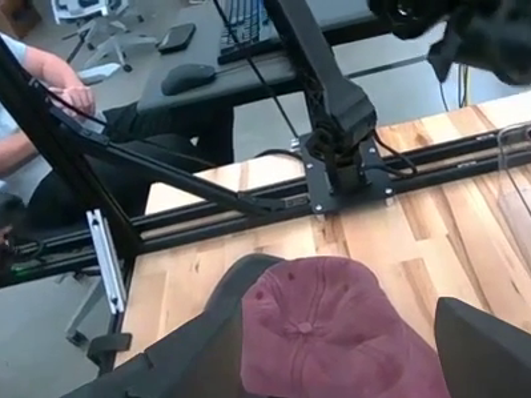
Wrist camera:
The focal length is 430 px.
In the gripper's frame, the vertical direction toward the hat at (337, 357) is down.
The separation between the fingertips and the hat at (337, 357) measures 327 mm.
